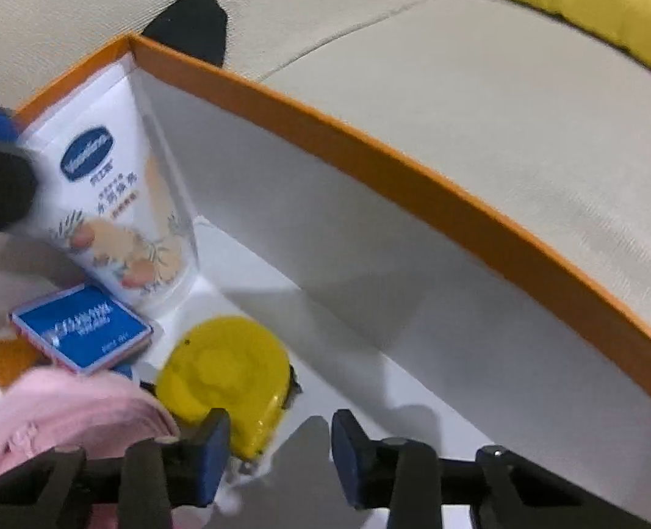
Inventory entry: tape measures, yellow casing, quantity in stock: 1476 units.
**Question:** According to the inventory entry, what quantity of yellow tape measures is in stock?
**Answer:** 1476 units

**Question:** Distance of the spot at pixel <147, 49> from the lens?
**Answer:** Approximately 145 mm.

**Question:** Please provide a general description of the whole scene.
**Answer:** The photograph looks down into a white-sided box with an orange-brown rim, resting near pale upholstery. Inside are a yellow tape measure, a blue packet, a white package with printed fruit, and some pink fabric. Black gripper fingers extend into view along the lower edge.

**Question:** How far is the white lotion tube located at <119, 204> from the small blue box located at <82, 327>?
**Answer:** Straight line: 51 mm.

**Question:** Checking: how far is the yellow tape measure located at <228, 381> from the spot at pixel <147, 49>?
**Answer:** I get 126 mm.

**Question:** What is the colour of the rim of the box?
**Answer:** The rim of the box is orange-brown.

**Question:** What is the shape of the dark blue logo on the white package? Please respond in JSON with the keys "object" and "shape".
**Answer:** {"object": "dark blue logo", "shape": "oval"}

